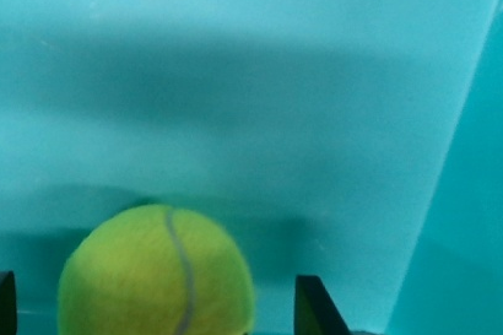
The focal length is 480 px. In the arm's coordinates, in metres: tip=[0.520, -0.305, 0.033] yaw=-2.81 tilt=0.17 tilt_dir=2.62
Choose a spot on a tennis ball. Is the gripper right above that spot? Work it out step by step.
Tennis ball: at (157, 302)
Where the gripper would land: (159, 286)
Gap right in the picture ≈ -0.002 m
Gap up in the picture ≈ 0.002 m
Picture right, in the arm's axes = (cos(yaw), sin(yaw)) = (cos(-2.81), sin(-2.81)) = (-0.946, -0.326)
Picture up, in the arm's axes = (-sin(yaw), cos(yaw)) = (0.326, -0.946)
Move = gap right × picture right + gap up × picture up = -0.002 × (-0.946, -0.326) + 0.002 × (0.326, -0.946) = (0.003, -0.001) m
Goal = tip + move = (0.520, -0.305) + (0.003, -0.001) = (0.523, -0.306) m
Length of the move = √(0.003² + (-0.001)²) = 0.003 m
Lined up (within 0.02 m)? 0.003 < 0.02, so yes
